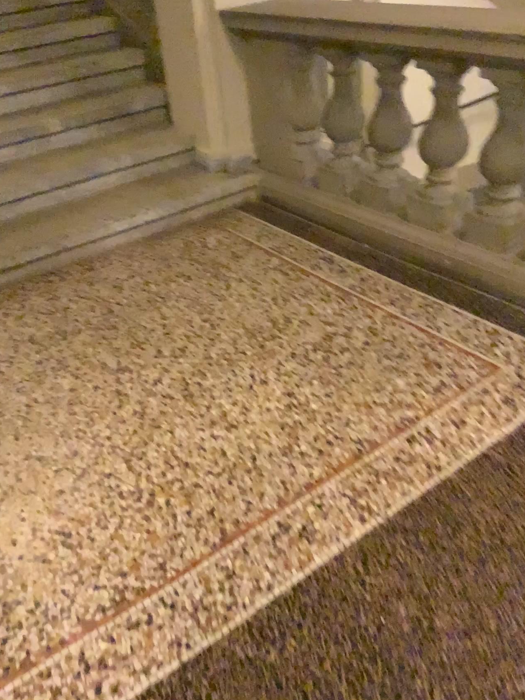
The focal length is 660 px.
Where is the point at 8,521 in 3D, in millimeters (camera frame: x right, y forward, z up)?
(-635, 1659, -430)

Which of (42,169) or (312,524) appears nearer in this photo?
(312,524)

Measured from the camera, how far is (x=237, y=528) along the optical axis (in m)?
1.59

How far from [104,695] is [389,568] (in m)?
0.63

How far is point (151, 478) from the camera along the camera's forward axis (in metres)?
1.75

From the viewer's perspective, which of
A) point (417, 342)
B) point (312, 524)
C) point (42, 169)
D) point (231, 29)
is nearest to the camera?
point (312, 524)

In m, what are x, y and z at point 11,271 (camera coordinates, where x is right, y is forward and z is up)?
(-1.03, 2.70, 0.32)

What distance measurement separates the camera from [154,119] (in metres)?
3.53

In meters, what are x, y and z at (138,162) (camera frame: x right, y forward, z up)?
(-0.61, 3.22, 0.92)

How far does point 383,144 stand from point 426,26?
1.69ft

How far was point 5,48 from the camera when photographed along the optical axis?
3614 mm

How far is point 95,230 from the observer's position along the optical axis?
2.86 meters

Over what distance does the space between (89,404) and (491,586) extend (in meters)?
1.25

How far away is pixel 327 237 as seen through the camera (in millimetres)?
2911

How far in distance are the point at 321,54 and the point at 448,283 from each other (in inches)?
43.9

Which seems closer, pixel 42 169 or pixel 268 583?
pixel 268 583

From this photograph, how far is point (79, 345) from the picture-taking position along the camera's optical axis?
91.7 inches

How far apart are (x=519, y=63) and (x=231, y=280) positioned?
1.27 meters

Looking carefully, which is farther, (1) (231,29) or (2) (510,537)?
(1) (231,29)

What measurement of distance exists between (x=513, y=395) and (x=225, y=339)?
37.1 inches

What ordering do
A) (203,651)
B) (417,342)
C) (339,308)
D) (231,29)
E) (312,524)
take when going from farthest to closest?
(231,29), (339,308), (417,342), (312,524), (203,651)

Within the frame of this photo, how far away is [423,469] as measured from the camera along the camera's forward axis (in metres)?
1.69

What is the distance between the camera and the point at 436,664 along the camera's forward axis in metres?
1.27
